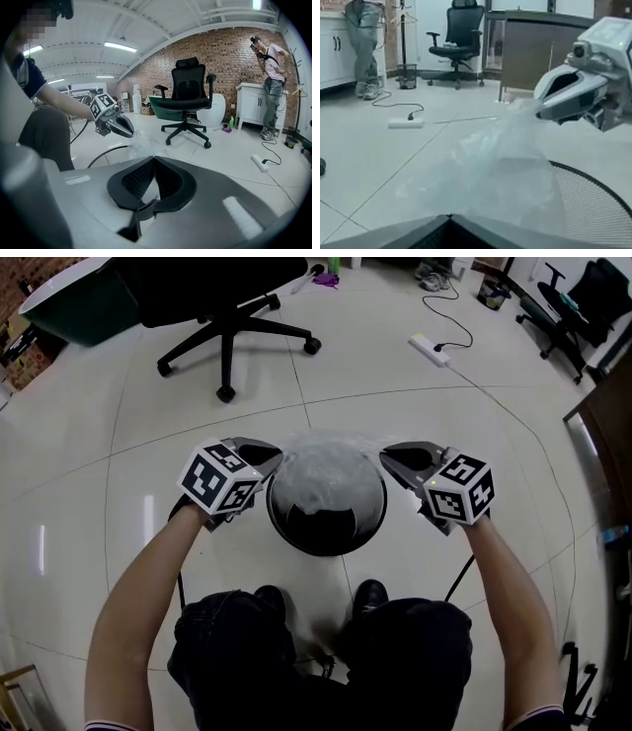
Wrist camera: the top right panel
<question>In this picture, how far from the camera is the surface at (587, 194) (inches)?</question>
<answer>The surface at (587, 194) sits about 22.6 inches away.</answer>
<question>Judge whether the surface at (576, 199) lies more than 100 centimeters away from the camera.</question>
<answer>no</answer>
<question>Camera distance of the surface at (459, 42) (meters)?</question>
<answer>It's about 2.181 meters away.</answer>
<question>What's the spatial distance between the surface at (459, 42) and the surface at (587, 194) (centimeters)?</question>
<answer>About 214.5 centimeters, straight-line.</answer>
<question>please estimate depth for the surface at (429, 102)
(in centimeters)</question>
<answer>The surface at (429, 102) sits about 143.5 centimeters away.</answer>
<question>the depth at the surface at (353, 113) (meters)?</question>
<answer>Its depth is about 1.105 meters.</answer>
